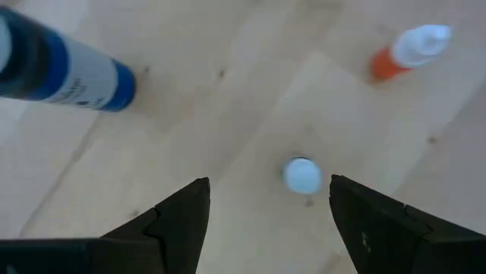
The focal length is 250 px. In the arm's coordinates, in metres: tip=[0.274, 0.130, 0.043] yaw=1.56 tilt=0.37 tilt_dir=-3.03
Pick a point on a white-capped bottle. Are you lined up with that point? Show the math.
White-capped bottle: pixel (303, 175)
Spot straight below the gripper: (264, 169)
Error right in the picture ≈ 0.020 m
Error up in the picture ≈ 0.000 m
Picture right, in the arm's axes = (cos(yaw), sin(yaw)) = (cos(1.56), sin(1.56)) = (0.011, 1.000)
Picture up, in the arm's axes = (-sin(yaw), cos(yaw)) = (-1.000, 0.011)
Move = error right × picture right + error up × picture up = 0.020 × (0.011, 1.000) + 0.000 × (-1.000, 0.011) = (0.000, 0.020) m
New position = tip + move = (0.274, 0.130) + (0.000, 0.020) = (0.274, 0.150) m
Length of the move = √(0.000² + 0.020²) = 0.02000 m
Lined up (within 0.02 m)? 0.02000 ≥ 0.02, so no
